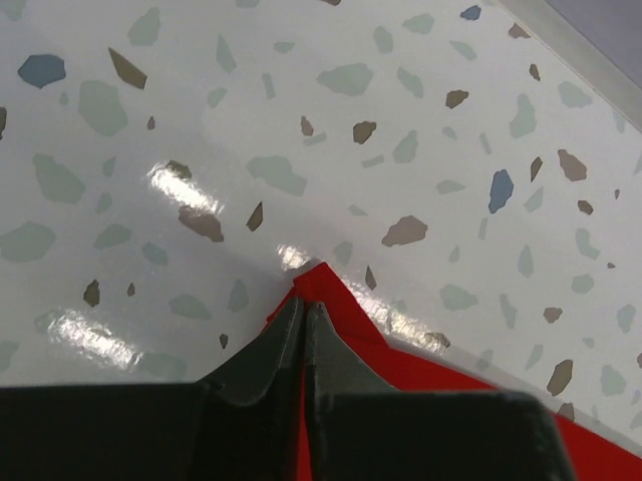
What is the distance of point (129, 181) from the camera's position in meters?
0.154

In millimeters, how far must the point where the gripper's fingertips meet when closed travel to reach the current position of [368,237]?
47

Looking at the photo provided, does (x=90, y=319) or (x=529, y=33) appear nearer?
(x=90, y=319)

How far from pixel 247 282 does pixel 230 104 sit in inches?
2.92

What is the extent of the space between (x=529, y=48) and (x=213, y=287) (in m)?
0.188

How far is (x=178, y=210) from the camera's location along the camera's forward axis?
158mm

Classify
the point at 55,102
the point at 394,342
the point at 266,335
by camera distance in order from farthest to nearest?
the point at 394,342 > the point at 55,102 > the point at 266,335

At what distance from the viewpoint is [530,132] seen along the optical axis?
7.54 inches

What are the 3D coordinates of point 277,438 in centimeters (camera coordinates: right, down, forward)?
(-0.8, 3.1, 6.1)

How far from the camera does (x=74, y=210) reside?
15.0cm

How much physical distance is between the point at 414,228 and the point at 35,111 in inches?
6.31

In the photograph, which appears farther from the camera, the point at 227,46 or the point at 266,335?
the point at 227,46

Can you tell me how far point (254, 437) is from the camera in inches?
1.86

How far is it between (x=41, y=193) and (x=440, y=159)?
0.547 ft

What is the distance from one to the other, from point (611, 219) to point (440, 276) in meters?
0.102

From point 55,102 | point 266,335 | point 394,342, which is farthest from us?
point 394,342

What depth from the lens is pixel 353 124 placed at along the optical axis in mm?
173

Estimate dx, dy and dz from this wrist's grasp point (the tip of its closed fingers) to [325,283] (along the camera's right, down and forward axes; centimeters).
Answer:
(0.7, -0.7, 2.4)

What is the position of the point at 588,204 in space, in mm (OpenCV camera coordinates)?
(135, -20, 200)

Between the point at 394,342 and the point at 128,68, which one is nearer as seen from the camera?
the point at 128,68

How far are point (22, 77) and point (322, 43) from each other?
11.7 centimetres

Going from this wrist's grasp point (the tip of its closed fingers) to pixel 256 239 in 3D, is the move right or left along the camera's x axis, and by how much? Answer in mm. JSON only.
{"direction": "left", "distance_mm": 22}

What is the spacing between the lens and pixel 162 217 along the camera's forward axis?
0.157 m

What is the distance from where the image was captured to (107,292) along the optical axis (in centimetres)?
15.4

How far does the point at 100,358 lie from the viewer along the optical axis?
0.154 m

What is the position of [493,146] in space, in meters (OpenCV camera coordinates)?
(0.080, -0.047, 0.188)

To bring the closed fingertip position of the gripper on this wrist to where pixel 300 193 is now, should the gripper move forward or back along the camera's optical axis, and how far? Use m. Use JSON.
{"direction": "forward", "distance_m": 0.021}
